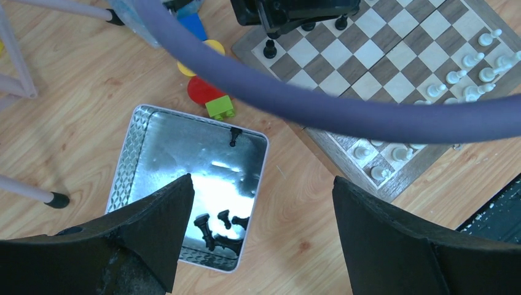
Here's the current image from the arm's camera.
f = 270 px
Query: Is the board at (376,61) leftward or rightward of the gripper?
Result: right
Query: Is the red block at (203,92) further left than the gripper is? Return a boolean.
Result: true
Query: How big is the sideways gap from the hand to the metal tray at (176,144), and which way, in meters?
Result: 0.121 meters left
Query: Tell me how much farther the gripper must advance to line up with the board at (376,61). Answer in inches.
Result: 8.8 inches
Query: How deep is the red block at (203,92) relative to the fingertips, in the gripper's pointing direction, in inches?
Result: 7.5 inches
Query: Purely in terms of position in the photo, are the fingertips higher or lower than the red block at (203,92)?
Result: lower
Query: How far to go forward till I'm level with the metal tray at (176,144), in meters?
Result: 0.154 meters
